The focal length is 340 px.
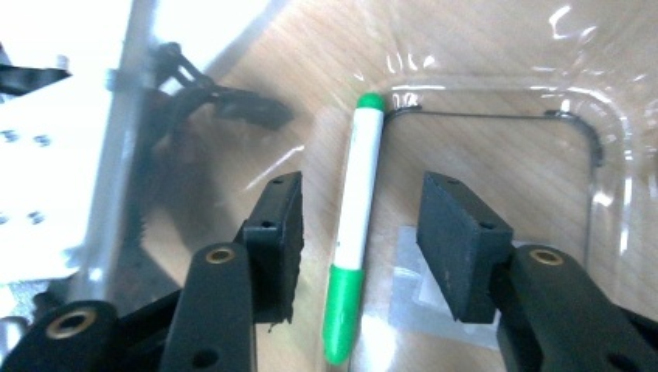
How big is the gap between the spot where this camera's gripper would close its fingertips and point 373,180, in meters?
0.06

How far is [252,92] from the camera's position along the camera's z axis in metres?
0.21

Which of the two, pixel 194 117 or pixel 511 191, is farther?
pixel 194 117

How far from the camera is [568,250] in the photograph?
0.15 m

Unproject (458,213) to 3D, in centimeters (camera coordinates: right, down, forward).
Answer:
(3.2, 0.7, 8.2)

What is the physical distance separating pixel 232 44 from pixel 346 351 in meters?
0.20

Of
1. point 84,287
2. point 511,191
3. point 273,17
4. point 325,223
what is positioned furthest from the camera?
point 273,17

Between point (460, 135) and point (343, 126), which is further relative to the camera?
point (343, 126)

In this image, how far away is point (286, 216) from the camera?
8.1cm

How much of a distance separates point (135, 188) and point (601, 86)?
0.28 meters

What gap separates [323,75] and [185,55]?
0.351ft

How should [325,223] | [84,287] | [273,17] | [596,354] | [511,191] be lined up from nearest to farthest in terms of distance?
[596,354]
[84,287]
[511,191]
[325,223]
[273,17]

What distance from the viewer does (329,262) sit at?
7.42 inches

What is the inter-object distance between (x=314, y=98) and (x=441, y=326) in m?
0.14

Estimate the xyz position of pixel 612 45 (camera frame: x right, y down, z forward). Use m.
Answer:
(0.131, -0.064, 0.154)

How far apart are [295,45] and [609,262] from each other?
197 mm

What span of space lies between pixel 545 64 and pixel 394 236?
0.367 ft

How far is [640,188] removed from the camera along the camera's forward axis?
0.15 meters

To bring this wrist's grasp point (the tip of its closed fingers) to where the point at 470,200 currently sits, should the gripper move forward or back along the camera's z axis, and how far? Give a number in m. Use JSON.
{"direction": "back", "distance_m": 0.026}

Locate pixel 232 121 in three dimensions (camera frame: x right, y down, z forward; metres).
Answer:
(-0.062, -0.041, 0.218)

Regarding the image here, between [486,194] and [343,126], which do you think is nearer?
[486,194]

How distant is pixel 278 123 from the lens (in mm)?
207

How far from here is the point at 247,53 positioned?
0.22 meters

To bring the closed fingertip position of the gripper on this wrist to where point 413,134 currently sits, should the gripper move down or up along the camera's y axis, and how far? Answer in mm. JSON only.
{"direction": "up", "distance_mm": 34}

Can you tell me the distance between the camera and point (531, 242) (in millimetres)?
157

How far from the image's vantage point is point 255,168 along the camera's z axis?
0.21 m

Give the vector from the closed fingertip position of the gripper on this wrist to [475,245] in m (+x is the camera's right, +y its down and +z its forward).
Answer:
(0.024, 0.007, -0.038)
